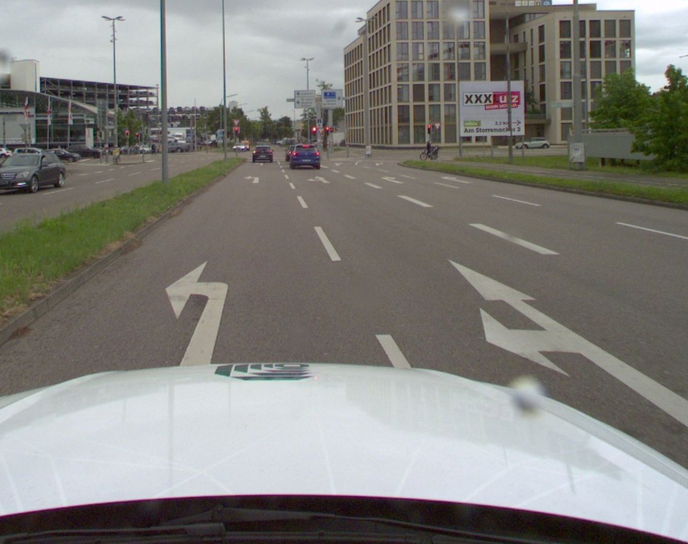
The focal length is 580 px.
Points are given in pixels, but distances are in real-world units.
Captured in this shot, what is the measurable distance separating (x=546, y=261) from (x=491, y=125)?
134 ft

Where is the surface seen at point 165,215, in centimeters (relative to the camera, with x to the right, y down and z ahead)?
(-361, -107, 1120)

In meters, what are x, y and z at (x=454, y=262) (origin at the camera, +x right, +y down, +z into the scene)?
(1.33, -0.16, 7.72)

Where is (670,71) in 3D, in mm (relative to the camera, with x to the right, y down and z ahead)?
(12228, -7629, 22993)

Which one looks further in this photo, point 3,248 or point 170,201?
point 170,201

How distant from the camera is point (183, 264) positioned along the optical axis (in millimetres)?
7226

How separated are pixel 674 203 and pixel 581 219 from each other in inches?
155

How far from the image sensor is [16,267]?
19.7 ft

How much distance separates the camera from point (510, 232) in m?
10.2

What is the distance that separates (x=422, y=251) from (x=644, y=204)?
363 inches

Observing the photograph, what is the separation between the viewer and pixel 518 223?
37.1 ft

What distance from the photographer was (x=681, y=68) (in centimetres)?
2324

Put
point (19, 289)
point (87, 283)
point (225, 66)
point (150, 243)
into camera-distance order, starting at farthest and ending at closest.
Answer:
point (225, 66), point (150, 243), point (87, 283), point (19, 289)

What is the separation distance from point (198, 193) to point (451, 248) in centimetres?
986

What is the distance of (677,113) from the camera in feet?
75.3

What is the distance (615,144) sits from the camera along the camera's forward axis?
34.5 m

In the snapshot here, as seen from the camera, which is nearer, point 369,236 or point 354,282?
point 354,282

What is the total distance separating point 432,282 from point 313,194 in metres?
10.9

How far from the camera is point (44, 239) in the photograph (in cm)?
735

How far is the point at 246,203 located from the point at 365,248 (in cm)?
650

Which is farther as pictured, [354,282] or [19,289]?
[354,282]

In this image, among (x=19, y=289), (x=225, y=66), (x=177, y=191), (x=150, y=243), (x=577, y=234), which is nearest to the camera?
(x=19, y=289)

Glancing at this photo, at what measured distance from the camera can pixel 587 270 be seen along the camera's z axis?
24.3 ft
